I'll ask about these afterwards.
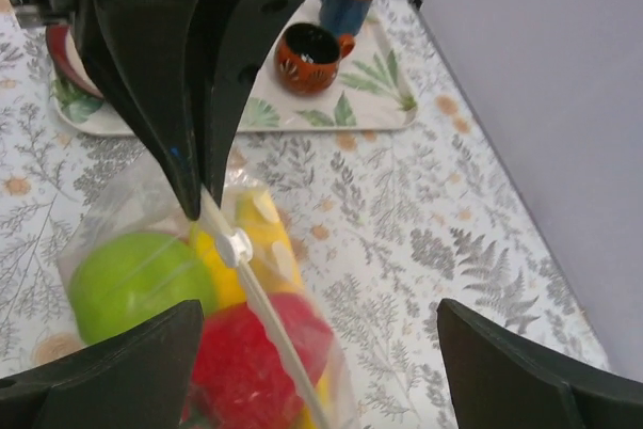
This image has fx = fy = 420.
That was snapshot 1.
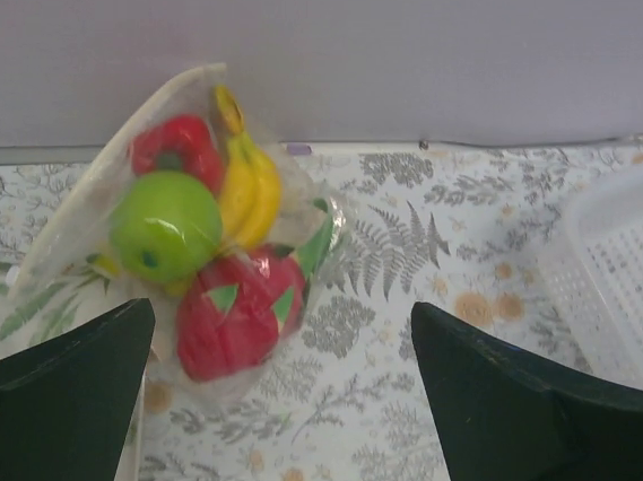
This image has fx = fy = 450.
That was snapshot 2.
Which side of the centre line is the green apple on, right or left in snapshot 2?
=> left
